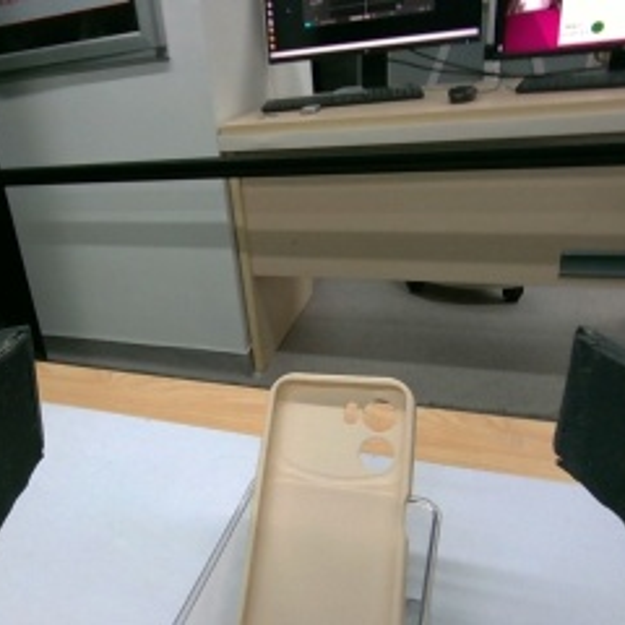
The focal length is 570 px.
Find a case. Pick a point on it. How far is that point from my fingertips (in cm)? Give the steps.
Where the fingertips would meet: at (290, 344), depth ≈ 11.2 cm
Case: at (334, 509), depth ≈ 29.2 cm
Forward = object depth - fingertip depth = 29.2 - 11.2 = 18.0 cm
Right of the fingertips ≈ 3.7 cm
Down from the fingertips ≈ 9.6 cm
Distance = √(forward² + right² + down²) = √(18.0² + 3.7² + 9.6²) = 20.7 cm
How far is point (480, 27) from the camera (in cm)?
145.5
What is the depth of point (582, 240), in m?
1.246
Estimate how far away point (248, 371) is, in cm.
175.7
